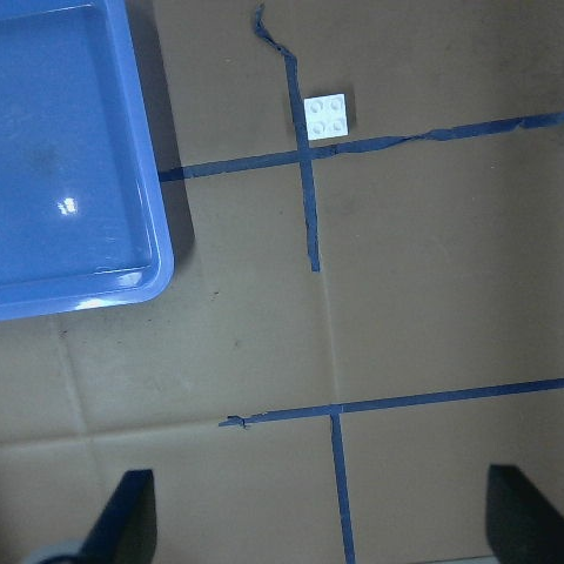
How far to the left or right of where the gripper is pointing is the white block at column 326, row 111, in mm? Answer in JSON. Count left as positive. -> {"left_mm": -26}
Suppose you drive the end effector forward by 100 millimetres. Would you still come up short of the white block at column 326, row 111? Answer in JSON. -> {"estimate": true}
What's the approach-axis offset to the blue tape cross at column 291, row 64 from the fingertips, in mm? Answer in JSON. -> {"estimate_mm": 306}
